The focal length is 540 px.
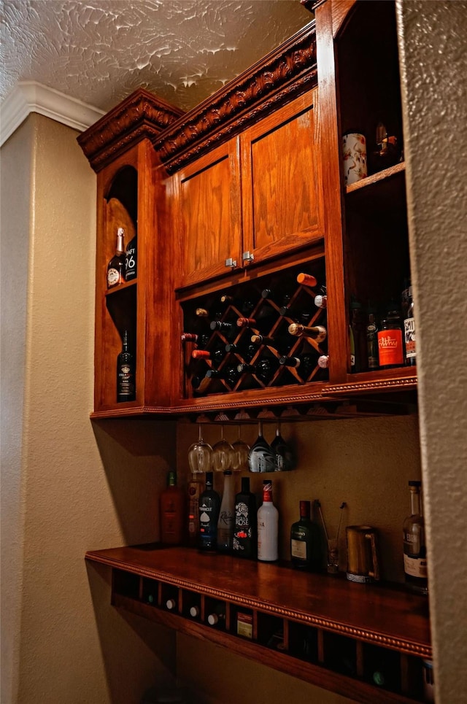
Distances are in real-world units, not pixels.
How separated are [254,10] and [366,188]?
875 millimetres

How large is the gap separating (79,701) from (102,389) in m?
1.21

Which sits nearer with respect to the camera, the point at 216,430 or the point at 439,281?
the point at 439,281

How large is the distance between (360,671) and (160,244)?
1.60 metres

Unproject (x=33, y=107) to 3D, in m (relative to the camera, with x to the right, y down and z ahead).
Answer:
(-0.83, -1.01, 2.25)

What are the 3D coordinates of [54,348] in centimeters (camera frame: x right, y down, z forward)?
(-73, -1, 223)

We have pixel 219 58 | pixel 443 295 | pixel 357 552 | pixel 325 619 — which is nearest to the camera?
pixel 443 295

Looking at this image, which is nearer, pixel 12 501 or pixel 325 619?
pixel 325 619

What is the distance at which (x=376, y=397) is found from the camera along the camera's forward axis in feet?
4.68

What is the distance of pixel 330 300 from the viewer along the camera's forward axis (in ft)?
4.84

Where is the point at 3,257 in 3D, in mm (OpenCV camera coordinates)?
(-1015, -418, 2402)

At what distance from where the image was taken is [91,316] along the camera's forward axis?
2369mm

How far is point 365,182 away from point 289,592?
3.83 feet

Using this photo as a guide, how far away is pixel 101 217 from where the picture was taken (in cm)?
238

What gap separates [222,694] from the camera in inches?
86.5

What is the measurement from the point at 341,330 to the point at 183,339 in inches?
31.7

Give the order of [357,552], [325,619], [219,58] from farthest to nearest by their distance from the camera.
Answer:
1. [219,58]
2. [357,552]
3. [325,619]

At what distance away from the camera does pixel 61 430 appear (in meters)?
2.20

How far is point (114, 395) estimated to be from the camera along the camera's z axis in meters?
2.29

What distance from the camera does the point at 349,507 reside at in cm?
185

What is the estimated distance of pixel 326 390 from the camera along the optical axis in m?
1.41

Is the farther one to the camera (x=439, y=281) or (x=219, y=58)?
(x=219, y=58)

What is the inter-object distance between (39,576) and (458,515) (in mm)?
1988
